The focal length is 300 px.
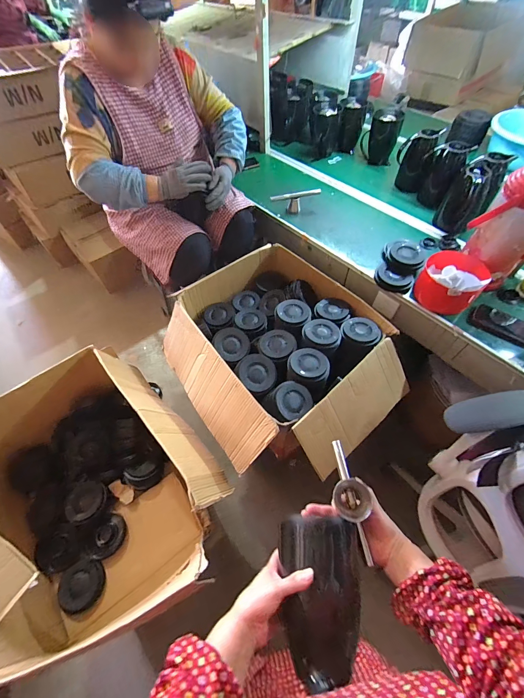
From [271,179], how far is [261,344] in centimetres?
88.0

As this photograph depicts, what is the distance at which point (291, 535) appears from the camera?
1.605 feet

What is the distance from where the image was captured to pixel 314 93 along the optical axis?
1470 millimetres

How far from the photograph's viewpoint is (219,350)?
95.9 centimetres

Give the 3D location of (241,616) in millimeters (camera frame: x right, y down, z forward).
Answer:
(-28, 362, 401)

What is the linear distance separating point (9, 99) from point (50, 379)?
5.691 ft

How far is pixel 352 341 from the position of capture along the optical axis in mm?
947

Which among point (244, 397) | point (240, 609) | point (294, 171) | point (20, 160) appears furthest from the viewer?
point (20, 160)

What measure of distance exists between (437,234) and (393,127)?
1.862 ft

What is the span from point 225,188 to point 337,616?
3.794 ft

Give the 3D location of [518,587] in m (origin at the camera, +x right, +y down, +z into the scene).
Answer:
(0.586, 0.546, 0.678)

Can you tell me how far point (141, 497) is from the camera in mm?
973

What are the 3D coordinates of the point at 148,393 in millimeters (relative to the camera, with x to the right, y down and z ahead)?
(-368, 147, 966)

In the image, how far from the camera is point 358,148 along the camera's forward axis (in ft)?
4.833

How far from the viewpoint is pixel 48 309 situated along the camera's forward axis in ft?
6.342

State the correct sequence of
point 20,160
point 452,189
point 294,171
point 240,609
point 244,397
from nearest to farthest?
point 240,609 < point 244,397 < point 452,189 < point 294,171 < point 20,160

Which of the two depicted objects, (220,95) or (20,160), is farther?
(20,160)

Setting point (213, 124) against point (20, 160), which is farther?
point (20, 160)

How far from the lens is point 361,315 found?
1033mm

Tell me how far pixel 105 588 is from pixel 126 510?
0.200m

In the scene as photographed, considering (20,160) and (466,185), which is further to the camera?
(20,160)

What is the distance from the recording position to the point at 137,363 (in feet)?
5.648

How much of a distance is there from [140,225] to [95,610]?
1.227m
